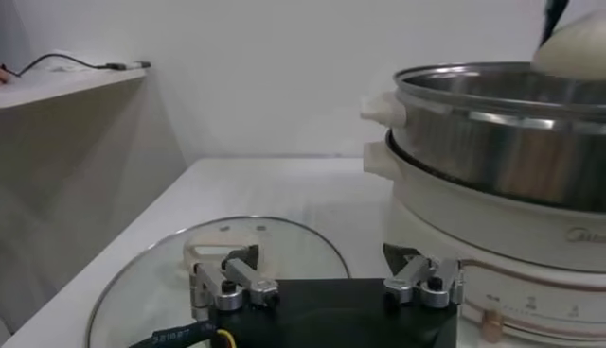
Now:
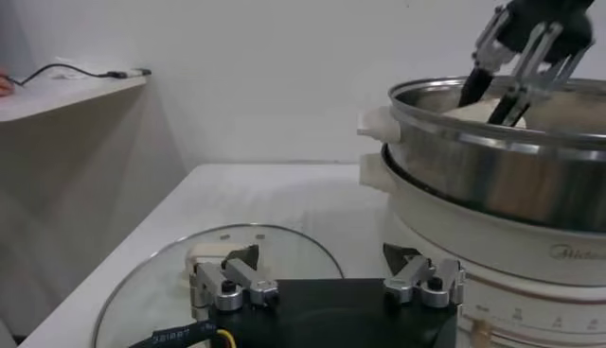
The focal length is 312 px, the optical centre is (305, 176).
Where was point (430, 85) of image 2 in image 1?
[435, 72]
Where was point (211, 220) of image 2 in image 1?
[211, 213]
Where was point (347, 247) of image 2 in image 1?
[350, 238]
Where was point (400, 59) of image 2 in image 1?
[403, 49]
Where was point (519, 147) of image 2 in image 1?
[532, 122]
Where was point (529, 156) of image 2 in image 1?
[543, 132]
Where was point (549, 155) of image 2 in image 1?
[564, 130]
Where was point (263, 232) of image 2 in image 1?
[264, 224]
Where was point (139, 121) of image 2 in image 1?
[139, 114]
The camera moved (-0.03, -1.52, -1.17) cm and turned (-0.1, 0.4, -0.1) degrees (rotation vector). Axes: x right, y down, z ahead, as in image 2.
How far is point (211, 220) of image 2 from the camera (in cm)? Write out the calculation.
Same point in image 1: (211, 213)
Lens distortion: small
With the camera's turn undone = (211, 213) rotated by (0.1, -0.4, 0.1) degrees = (209, 212)
Disparity in y = 212 - 220 = -8 px, too small to triangulate
Estimated depth: about 53.1 cm
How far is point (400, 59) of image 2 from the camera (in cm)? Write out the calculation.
Same point in image 1: (403, 49)
Lens distortion: small
With the camera's turn undone = (403, 49) rotated by (0.1, -0.4, 0.1) degrees = (401, 49)
Disparity in y = 49 - 59 = -10 px
Pixels from centre = 49 - 176 = -127 px
Depth = (focal length * move down - pixels from centre * move ahead) / disparity = (312 * (-1.52) - (-127) * (-1.17)) / (-10) = (-474.24 - 148.59) / (-10) = -622.83 / (-10) = 62.3 cm
